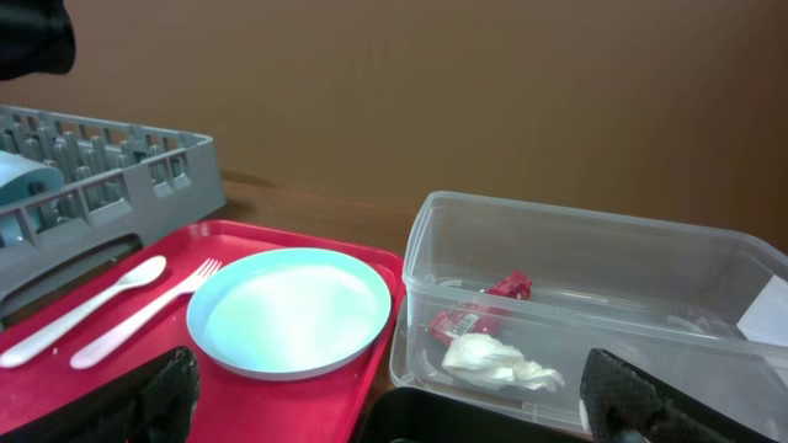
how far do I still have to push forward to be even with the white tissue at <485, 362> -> 15.3cm
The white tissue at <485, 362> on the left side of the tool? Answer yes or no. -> no
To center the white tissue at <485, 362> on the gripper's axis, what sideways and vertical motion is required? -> 7.0cm right / 14.7cm down
